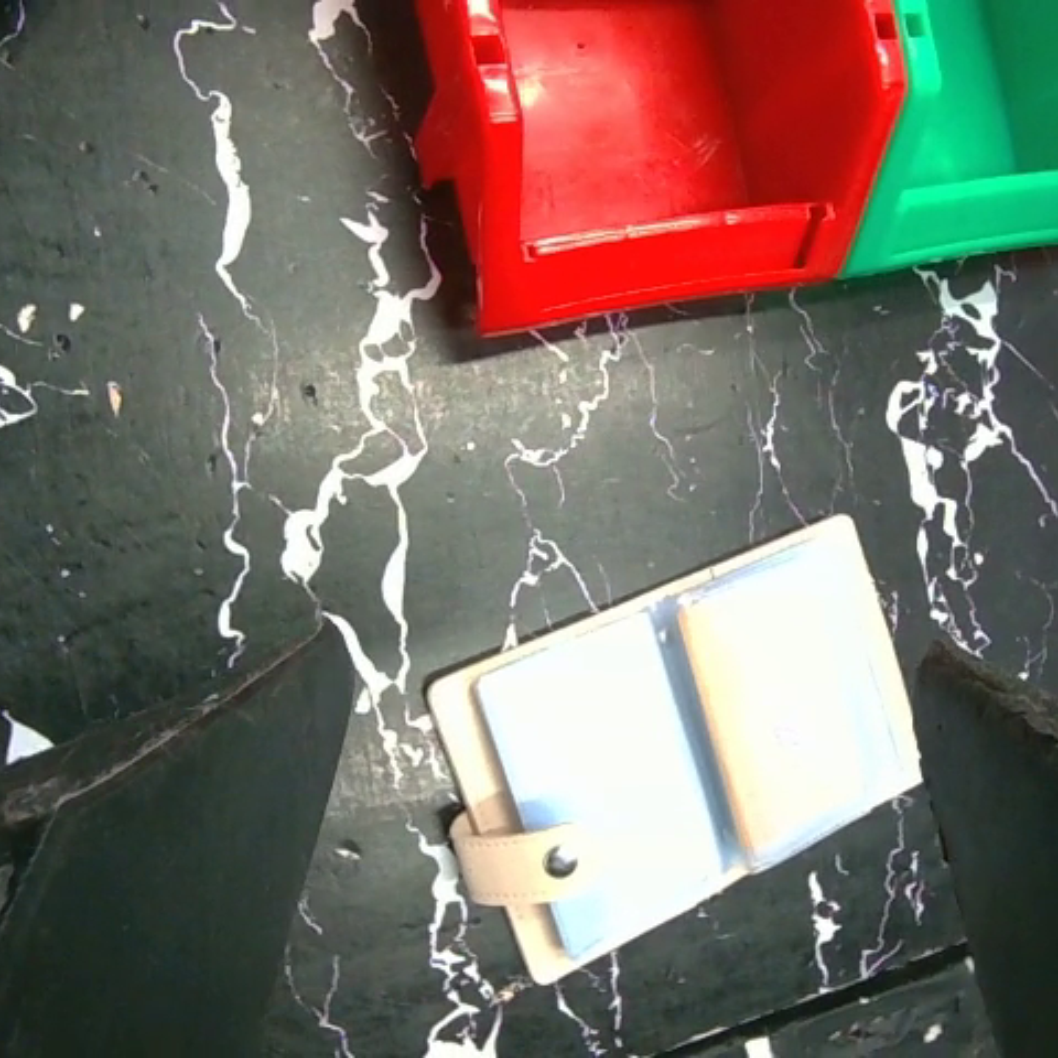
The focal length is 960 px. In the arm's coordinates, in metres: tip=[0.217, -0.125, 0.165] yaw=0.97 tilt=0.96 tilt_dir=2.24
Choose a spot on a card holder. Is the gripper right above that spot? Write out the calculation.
Card holder: pixel (673, 739)
Where the gripper would land: (438, 605)
Offset right in the picture ≈ 0.073 m
Offset up in the picture ≈ -0.045 m
Picture right, in the arm's axes = (cos(yaw), sin(yaw)) = (cos(0.97), sin(0.97)) = (0.565, 0.825)
Picture up, in the arm's axes = (-sin(yaw), cos(yaw)) = (-0.825, 0.565)
Move = offset right × picture right + offset up × picture up = 0.073 × (0.565, 0.825) + (-0.045) × (-0.825, 0.565) = (0.078, 0.035) m
New position = tip + move = (0.217, -0.125) + (0.078, 0.035) = (0.295, -0.090) m
Distance to move = √(0.078² + 0.035²) = 0.085 m
Lined up (within 0.02 m)? 0.085 ≥ 0.02, so no
